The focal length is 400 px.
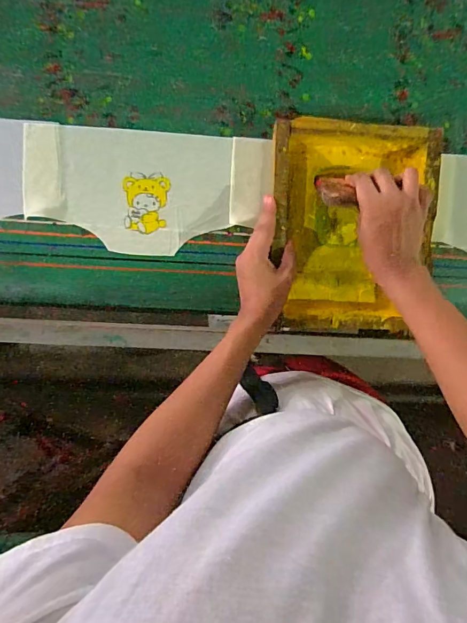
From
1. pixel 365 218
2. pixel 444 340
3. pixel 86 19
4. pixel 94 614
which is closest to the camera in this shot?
pixel 94 614

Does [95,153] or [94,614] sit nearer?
[94,614]

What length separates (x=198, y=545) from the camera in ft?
0.833

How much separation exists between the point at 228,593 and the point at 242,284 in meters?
0.395

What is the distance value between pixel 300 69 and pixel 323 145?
0.116 m

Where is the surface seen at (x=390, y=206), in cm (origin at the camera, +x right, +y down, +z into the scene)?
(19.4, -13.0, 49.3)

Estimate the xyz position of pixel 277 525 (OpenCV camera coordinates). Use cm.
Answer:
(3.1, 14.8, 27.5)

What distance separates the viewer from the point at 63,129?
0.575m

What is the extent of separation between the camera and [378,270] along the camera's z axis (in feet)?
1.691

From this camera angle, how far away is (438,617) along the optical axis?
0.709 ft

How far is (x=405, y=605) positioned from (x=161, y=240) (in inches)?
20.31

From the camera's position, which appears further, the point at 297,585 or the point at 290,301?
the point at 290,301

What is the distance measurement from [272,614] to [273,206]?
0.475 metres

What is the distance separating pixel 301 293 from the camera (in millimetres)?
635

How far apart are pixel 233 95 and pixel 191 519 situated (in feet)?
1.865

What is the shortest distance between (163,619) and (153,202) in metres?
0.520

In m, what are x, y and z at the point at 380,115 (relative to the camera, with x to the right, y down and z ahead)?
(0.221, -0.295, 0.597)

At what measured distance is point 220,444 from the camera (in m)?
0.462

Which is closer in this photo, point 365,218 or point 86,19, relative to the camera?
point 365,218

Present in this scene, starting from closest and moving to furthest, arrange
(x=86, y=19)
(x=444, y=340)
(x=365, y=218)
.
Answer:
1. (x=444, y=340)
2. (x=365, y=218)
3. (x=86, y=19)

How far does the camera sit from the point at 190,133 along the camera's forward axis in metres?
0.600

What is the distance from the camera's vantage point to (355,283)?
2.086 feet

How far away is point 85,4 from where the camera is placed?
56.5 centimetres
